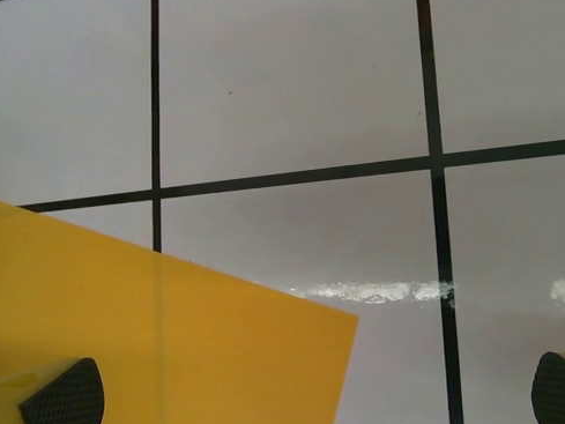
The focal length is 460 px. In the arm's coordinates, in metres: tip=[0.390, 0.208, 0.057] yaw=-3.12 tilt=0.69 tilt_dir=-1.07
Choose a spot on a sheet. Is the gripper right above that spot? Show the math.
Sheet: at (147, 369)
Going straight down, the gripper lands at: (371, 347)
Gap right in the image ≈ -0.082 m
Gap up in the image ≈ -0.010 m
Image right, in the arm's axes = (cos(yaw), sin(yaw)) = (cos(-3.12), sin(-3.12)) = (-1.000, -0.022)
Image up, in the arm's axes = (-sin(yaw), cos(yaw)) = (0.022, -1.000)
Move = gap right × image right + gap up × image up = -0.082 × (-1.000, -0.022) + (-0.010) × (0.022, -1.000) = (0.082, 0.012) m
Target = tip + move = (0.390, 0.208) + (0.082, 0.012) = (0.472, 0.220) m
Distance to move = √(0.082² + 0.012²) = 0.083 m
Lined up (within 0.02 m)? 0.083 ≥ 0.02, so no
